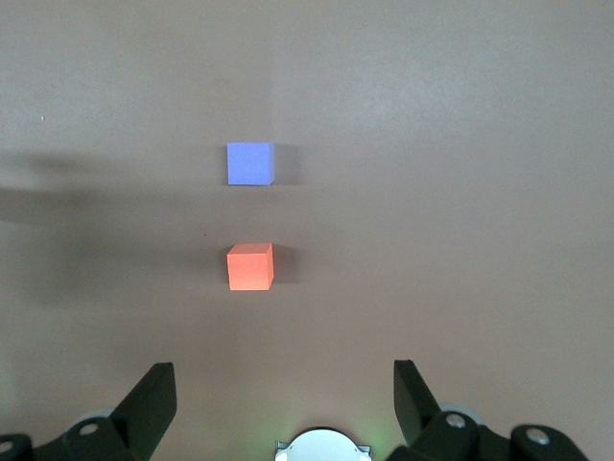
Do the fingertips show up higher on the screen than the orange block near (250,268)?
No.

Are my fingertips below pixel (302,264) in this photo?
Yes.

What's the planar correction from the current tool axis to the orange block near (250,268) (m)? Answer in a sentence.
To center the orange block near (250,268) on the tool axis, the gripper moves 0.076 m left and 0.044 m down.

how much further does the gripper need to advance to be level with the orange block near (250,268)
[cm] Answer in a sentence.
In the gripper's forward direction, the gap from the tips to the orange block near (250,268) measures 41.0 cm.

